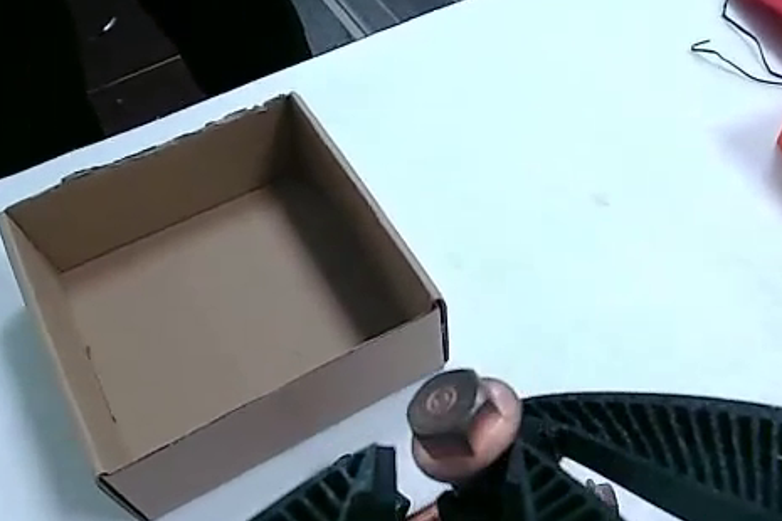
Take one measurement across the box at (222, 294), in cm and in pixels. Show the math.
Physical size ≈ 15.9 cm
Edge pixels: (150, 150), (297, 443)
Apparent size = √((297 - 150)² + (443 - 150)²) = 328 px
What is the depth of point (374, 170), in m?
0.418
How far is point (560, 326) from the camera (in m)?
0.364
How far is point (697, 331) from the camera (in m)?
0.359
